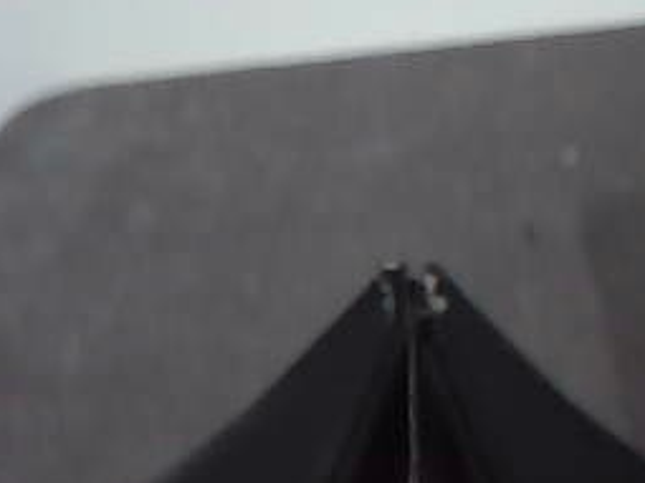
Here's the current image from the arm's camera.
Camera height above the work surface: 27.3 centimeters.
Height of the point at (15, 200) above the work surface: 0.0 centimeters.
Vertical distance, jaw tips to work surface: 20.0 centimeters.
